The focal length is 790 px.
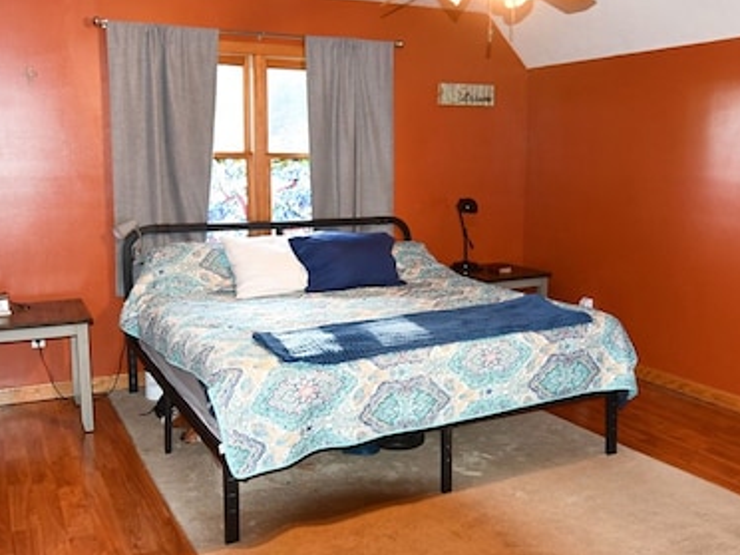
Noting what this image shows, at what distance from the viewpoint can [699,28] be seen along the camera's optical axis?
4.43 metres

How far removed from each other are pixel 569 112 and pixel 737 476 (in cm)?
284

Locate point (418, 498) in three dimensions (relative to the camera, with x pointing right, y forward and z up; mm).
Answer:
(206, 3334, -925)

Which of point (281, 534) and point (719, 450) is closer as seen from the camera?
point (281, 534)

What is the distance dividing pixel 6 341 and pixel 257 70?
84.9 inches

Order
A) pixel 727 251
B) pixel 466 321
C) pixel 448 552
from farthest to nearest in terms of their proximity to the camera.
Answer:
pixel 727 251 > pixel 466 321 > pixel 448 552

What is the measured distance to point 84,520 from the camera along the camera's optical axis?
318 cm

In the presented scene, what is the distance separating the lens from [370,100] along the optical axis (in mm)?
5189

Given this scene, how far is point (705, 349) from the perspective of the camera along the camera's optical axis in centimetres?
467

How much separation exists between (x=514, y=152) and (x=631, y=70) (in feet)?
3.76

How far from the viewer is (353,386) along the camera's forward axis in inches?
120

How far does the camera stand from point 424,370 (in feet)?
10.5

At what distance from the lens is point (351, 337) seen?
3.31 meters

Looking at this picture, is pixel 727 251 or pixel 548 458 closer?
pixel 548 458

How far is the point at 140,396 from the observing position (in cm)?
466

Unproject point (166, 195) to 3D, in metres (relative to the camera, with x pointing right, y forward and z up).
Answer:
(-1.20, 4.73, 0.48)

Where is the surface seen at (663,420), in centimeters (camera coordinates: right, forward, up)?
(162, 434, -79)

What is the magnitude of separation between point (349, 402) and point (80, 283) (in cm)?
229

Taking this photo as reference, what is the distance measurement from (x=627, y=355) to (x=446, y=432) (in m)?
1.00

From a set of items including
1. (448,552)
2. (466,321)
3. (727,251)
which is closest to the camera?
(448,552)

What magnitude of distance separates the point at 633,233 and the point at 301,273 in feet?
7.26

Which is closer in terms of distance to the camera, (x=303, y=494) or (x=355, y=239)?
(x=303, y=494)

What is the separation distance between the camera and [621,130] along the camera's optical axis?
201 inches
